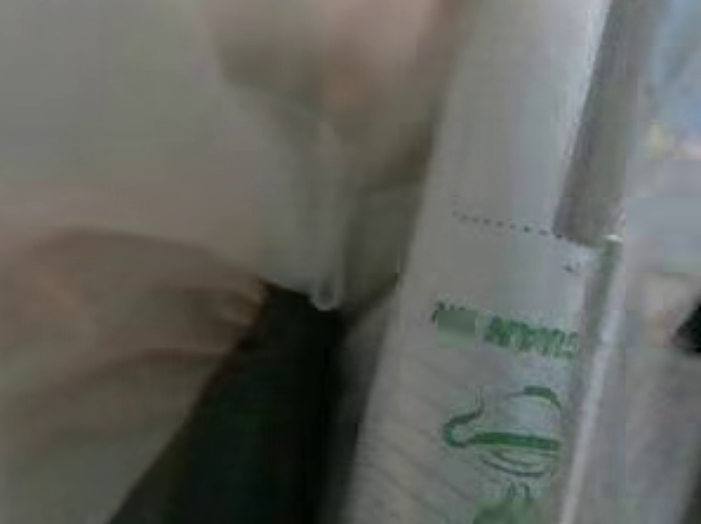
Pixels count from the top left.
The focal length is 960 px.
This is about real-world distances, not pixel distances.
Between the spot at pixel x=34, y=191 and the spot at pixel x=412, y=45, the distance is 4 cm.
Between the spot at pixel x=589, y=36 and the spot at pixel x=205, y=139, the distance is 4 cm.
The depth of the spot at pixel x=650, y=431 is 8 cm.
